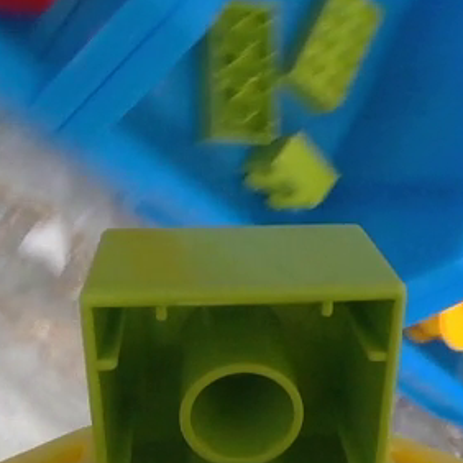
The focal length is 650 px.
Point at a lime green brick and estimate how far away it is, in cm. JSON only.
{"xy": [242, 347], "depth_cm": 6.4}
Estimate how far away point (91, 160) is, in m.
0.232
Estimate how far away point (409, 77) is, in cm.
33.3
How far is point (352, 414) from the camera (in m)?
0.069
